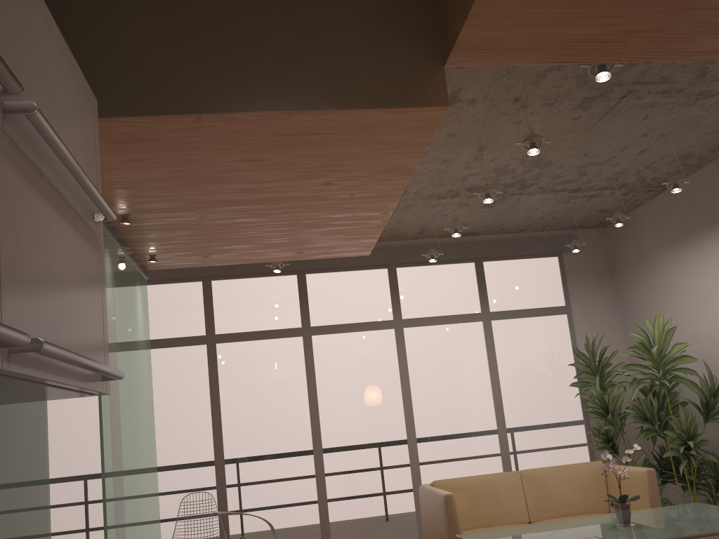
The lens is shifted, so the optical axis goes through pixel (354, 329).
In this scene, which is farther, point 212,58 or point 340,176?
point 340,176

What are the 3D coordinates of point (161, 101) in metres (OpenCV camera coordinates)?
(-0.73, -0.86, 2.34)

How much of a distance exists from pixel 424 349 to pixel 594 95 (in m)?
3.36

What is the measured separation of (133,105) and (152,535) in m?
2.62

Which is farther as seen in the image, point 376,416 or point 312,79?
point 376,416

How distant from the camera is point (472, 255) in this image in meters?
7.07

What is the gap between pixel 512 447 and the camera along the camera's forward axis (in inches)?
268

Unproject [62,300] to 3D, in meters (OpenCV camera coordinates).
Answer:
(-0.55, -0.05, 1.17)

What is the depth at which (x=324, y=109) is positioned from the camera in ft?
7.94

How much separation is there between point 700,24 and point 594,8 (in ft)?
1.66

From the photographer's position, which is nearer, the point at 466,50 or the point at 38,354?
the point at 38,354

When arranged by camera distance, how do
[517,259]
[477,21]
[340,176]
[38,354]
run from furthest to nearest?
[517,259]
[340,176]
[477,21]
[38,354]

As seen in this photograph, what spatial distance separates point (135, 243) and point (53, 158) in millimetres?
2692

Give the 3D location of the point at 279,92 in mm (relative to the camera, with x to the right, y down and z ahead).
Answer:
(-291, -920, 2408)

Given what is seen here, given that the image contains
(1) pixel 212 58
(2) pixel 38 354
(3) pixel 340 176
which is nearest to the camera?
(2) pixel 38 354

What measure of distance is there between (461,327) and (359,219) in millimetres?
3475

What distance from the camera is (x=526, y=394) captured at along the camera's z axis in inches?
273

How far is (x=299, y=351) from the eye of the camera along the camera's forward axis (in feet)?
21.9

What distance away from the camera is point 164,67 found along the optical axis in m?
2.37

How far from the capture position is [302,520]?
6.40 m

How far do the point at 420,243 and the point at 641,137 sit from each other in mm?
2693

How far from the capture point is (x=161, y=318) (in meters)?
6.55

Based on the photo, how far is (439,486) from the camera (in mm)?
5431
